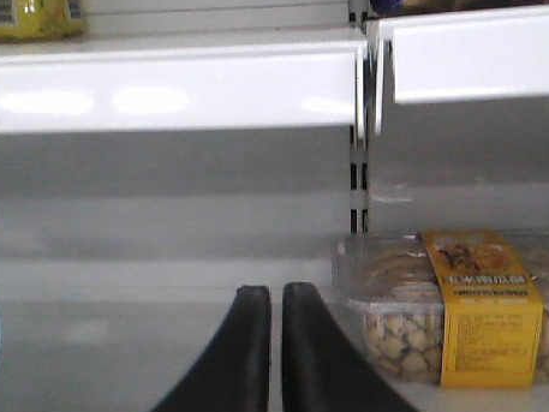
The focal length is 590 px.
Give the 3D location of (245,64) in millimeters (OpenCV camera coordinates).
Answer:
(-12, -60, 250)

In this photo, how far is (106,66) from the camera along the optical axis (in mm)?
260

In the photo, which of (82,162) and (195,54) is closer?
(195,54)

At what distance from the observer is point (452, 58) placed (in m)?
0.222

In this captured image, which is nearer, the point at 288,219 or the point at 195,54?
the point at 195,54

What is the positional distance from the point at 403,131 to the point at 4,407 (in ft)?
1.451

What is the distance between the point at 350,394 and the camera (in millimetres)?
78

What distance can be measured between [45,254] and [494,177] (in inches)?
19.46

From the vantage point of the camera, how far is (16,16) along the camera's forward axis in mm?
459

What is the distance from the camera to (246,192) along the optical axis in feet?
2.047

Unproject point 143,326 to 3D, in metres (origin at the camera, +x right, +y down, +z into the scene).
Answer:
(-0.138, 0.127, 0.632)

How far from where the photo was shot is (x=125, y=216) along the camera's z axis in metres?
0.651

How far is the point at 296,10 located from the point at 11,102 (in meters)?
0.343

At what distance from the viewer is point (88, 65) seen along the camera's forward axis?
0.857 ft

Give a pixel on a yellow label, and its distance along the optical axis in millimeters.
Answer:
[466, 309], 458 millimeters

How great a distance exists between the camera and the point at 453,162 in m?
0.588

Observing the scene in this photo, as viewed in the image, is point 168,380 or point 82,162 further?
point 82,162
